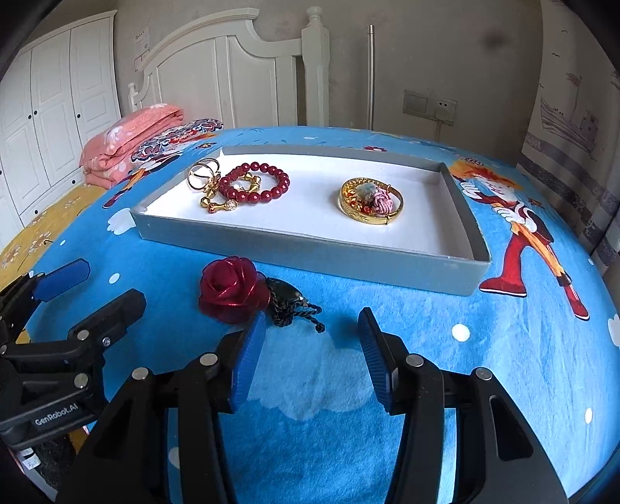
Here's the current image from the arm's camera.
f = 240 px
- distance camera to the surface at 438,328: 123 millimetres
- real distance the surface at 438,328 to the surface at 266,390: 102 millimetres
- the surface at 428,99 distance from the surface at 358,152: 596 millimetres
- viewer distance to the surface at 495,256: 165 millimetres
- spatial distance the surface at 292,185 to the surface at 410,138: 334 millimetres
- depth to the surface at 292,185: 247 millimetres
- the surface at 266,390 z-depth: 102 millimetres
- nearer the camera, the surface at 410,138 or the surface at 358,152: The surface at 358,152
